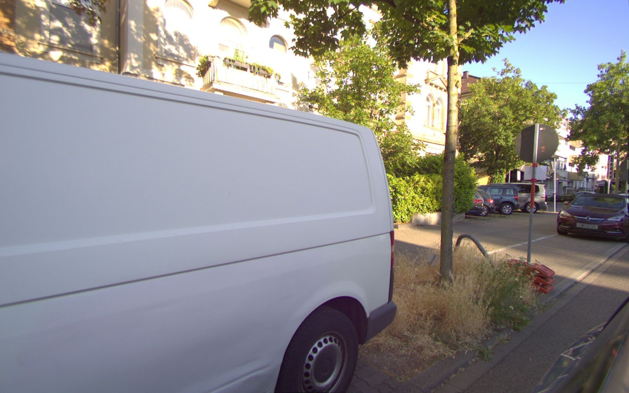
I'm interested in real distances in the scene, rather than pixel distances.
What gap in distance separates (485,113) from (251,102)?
86.2 ft

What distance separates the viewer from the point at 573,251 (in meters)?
7.89

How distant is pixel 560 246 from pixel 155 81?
10259mm

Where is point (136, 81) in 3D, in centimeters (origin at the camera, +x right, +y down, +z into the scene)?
(-72, -44, 134)

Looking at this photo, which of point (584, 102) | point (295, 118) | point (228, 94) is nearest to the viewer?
point (228, 94)

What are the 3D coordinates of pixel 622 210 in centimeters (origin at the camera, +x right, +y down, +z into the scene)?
(944, 51, 983)

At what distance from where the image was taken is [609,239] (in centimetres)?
977

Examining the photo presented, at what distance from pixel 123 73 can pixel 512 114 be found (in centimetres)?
2558

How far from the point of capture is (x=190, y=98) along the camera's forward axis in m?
1.51

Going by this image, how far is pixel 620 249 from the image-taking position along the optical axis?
8.48m

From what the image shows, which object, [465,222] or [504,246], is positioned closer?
[504,246]

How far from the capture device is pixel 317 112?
216 centimetres

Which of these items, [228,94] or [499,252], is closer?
[228,94]

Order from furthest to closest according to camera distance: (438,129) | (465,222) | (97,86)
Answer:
(438,129) → (465,222) → (97,86)

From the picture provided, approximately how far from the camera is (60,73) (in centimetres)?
126

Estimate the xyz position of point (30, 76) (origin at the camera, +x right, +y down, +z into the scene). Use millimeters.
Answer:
(-1045, -419, 1214)

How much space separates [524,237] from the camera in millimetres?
9653

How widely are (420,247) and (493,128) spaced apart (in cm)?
2035

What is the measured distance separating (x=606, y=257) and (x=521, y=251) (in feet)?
5.83

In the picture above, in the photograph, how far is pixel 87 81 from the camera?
1.27m

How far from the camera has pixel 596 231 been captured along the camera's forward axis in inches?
395

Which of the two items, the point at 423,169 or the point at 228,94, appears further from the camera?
the point at 423,169

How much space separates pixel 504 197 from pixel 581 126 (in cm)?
494
